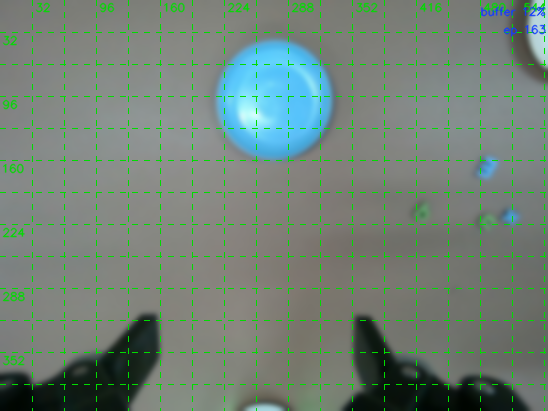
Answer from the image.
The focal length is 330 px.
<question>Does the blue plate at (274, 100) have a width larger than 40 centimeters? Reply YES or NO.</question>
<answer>NO</answer>
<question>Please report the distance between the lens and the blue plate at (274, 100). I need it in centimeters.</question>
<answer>59.5 centimeters</answer>
